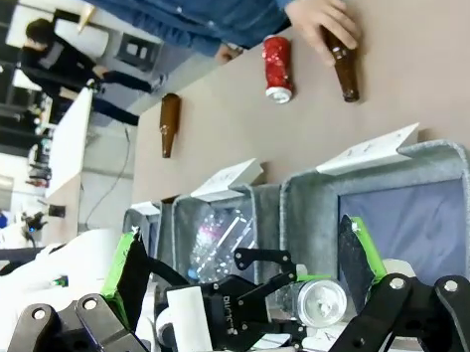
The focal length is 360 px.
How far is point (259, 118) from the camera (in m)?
0.77
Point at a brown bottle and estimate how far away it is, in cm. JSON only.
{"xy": [171, 102], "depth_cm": 104.9}
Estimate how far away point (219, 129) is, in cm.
88.5
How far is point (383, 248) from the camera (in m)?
0.48
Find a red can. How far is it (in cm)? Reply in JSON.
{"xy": [277, 47], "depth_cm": 70.0}
